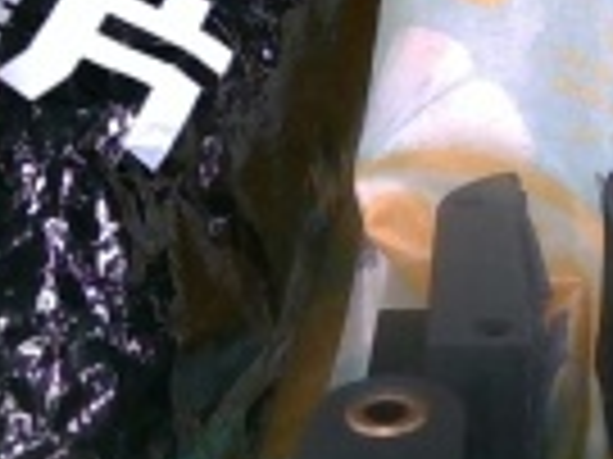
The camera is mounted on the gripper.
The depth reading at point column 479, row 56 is 11 cm.
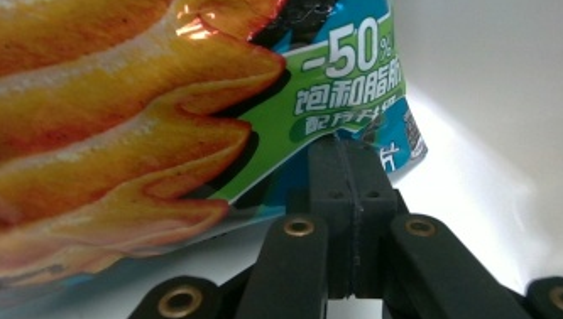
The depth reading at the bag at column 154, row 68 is 8 cm.
